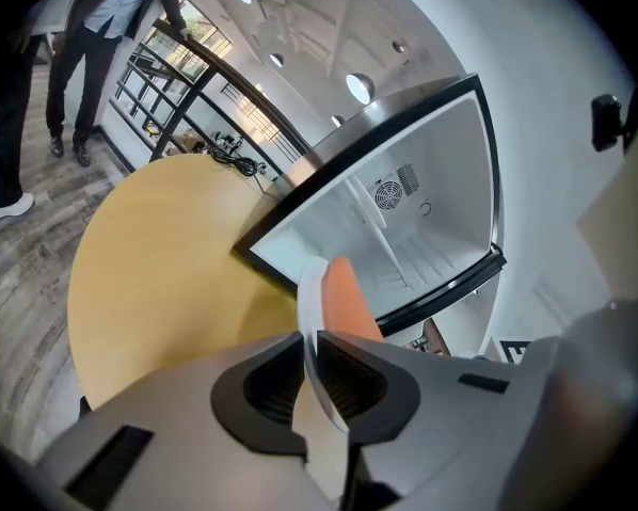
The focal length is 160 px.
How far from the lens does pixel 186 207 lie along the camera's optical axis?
215mm

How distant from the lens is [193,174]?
0.860 ft

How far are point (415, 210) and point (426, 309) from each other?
0.946 ft

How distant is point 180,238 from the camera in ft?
0.61

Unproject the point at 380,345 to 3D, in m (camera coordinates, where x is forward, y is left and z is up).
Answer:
(0.077, -0.033, -0.048)

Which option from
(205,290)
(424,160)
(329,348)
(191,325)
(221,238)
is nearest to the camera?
(329,348)

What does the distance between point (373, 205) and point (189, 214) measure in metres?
0.30

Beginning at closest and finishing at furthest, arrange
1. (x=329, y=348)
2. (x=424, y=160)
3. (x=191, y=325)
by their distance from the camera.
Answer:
(x=329, y=348) < (x=191, y=325) < (x=424, y=160)

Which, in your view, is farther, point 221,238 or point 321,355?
point 221,238

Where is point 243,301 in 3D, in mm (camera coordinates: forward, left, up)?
(231, 117, -72)

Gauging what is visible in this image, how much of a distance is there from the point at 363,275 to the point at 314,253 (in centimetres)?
19.6

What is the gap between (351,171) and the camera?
0.18m

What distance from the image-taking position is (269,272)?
275 mm

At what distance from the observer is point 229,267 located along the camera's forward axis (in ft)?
0.79

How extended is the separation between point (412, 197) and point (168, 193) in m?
0.57

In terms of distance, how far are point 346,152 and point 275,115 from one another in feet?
2.71

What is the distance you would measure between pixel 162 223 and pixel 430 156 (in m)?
0.55

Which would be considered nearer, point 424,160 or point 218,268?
point 218,268

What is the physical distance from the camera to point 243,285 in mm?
248

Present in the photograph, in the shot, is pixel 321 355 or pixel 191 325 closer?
pixel 321 355

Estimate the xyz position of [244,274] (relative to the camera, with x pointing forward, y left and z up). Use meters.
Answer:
(0.260, 0.128, -0.033)

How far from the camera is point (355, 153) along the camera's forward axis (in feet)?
0.55

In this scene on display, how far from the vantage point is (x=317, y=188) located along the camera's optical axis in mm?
191
